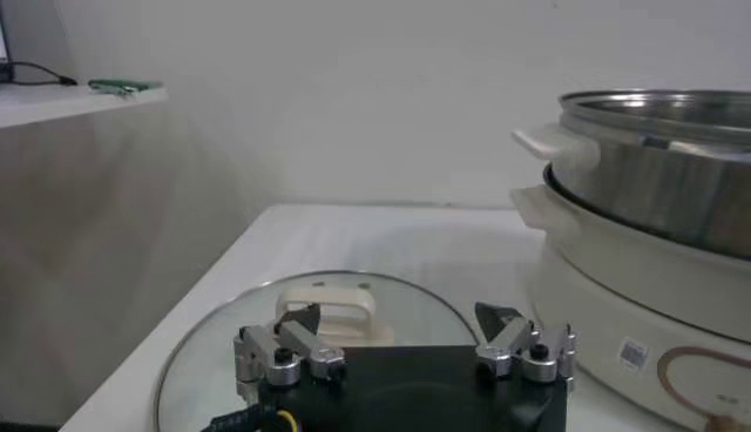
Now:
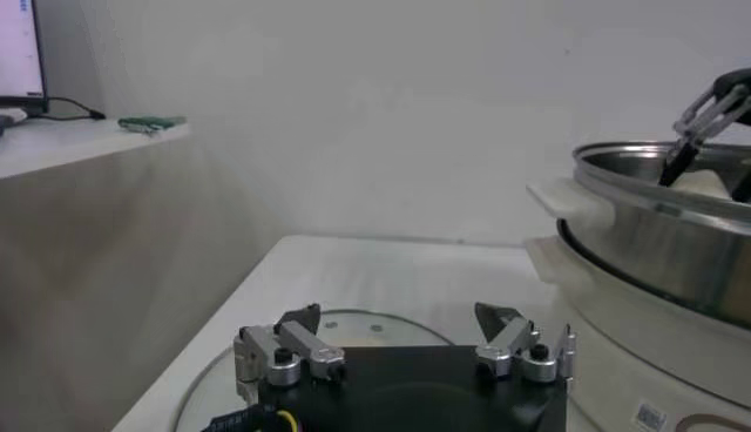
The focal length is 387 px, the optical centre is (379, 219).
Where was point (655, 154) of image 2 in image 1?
[642, 103]
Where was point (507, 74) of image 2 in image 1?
[493, 30]
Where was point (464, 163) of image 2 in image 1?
[451, 125]
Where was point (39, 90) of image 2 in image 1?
[3, 55]
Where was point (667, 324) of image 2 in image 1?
[652, 260]
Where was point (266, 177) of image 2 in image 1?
[250, 145]
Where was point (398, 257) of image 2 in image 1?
[386, 222]
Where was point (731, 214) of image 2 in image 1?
[722, 141]
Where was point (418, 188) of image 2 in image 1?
[405, 152]
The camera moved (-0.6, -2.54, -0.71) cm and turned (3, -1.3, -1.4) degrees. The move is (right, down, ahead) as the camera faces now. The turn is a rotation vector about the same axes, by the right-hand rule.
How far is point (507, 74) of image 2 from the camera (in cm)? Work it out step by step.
Same point in image 1: (493, 30)
Lens distortion: small
With the camera's turn undone = (493, 30) rotated by (-3, 1.3, 1.4) degrees = (504, 56)
Parallax in y = 56 - 74 = -18 px
Pixels from centre = 56 - 219 = -163 px
Depth = (focal length * move down - pixels from centre * move ahead) / parallax = (387 * (-2.54) - (-163) * (-0.71)) / (-18) = (-982.98 - 115.73) / (-18) = -1098.71 / (-18) = 61.0 cm
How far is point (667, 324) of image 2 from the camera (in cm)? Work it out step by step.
Same point in image 1: (652, 260)
Lens distortion: small
With the camera's turn undone = (652, 260) rotated by (-3, 1.3, 1.4) degrees = (666, 288)
Parallax in y = 288 - 324 = -36 px
Pixels from centre = 288 - 219 = 69 px
Depth = (focal length * move down - pixels from centre * move ahead) / parallax = (387 * (-2.54) - 69 * (-0.71)) / (-36) = (-982.98 - (-48.99)) / (-36) = -933.99 / (-36) = 25.9 cm
